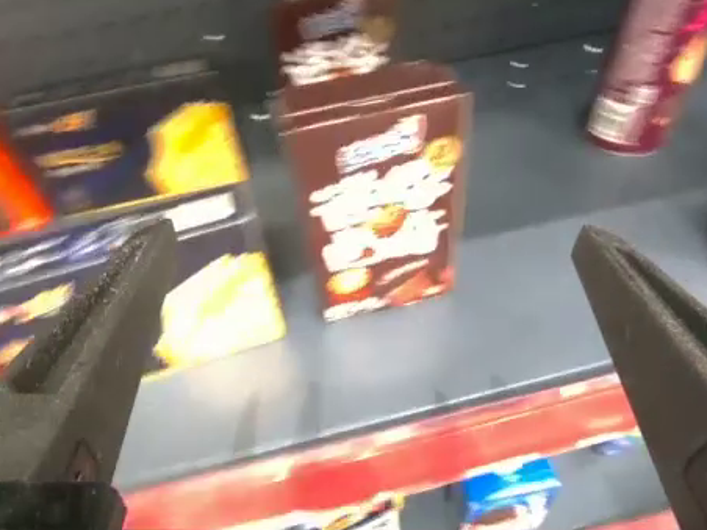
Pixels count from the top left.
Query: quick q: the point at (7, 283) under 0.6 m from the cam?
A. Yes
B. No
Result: A
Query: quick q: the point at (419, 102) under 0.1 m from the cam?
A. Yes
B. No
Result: B
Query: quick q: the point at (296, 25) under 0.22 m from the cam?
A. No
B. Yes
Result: A
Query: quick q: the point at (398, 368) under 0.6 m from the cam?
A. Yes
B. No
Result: A
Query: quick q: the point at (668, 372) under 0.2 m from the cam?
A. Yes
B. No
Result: A
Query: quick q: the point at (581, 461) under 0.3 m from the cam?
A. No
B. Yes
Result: A
